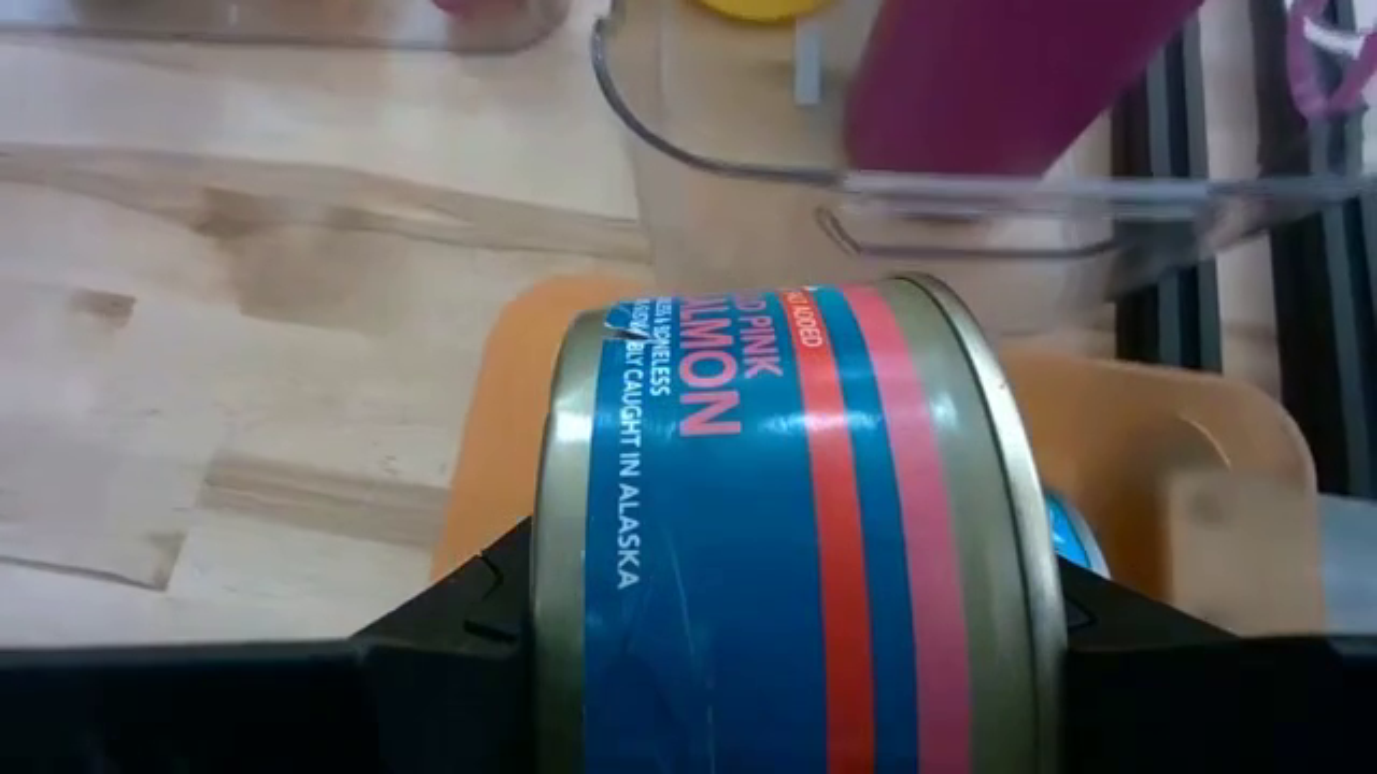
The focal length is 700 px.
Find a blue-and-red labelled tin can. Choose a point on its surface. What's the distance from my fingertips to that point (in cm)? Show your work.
Where the fingertips would meet: pixel (753, 499), depth ≈ 10.9 cm
Blue-and-red labelled tin can: pixel (801, 622), depth ≈ 6.4 cm
Ahead = object depth − fingertip depth = 6.4 − 10.9 = -4.5 cm
Right of the fingertips ≈ 0.0 cm
Down from the fingertips ≈ 0.4 cm
Distance = √(ahead² + right² + down²) = √((-4.5)² + 0.0² + 0.4²) = 4.5 cm
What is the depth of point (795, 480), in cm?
6.9
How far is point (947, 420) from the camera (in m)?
0.07
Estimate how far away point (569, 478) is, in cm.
7.2
